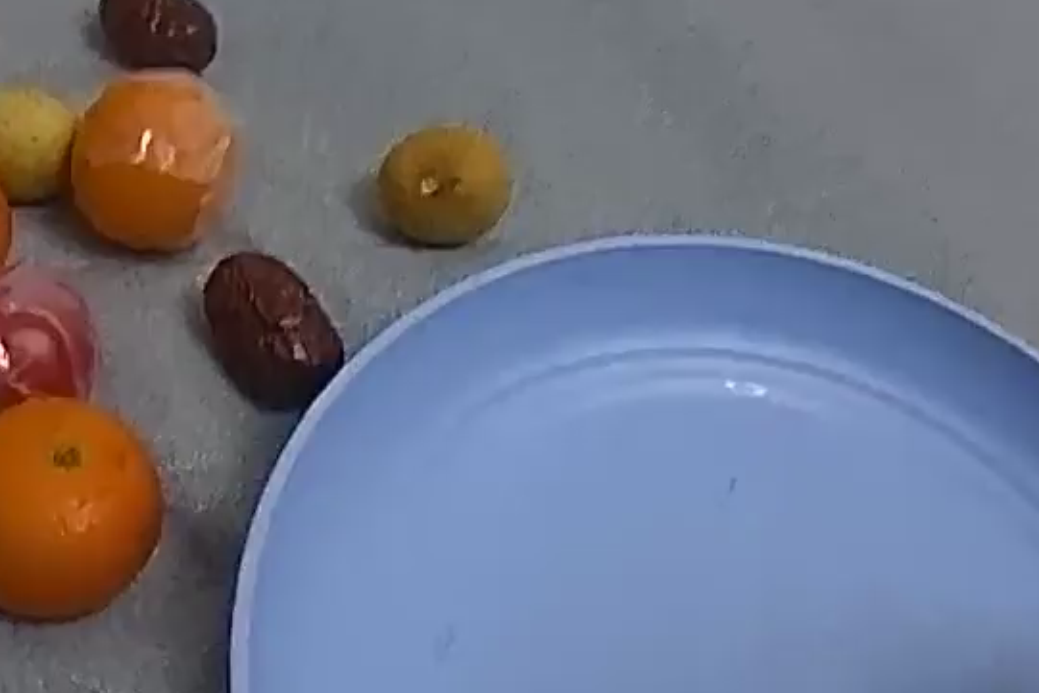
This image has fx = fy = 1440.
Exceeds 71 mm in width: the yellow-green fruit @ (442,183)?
Nope.
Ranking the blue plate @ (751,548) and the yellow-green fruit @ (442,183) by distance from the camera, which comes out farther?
The yellow-green fruit.
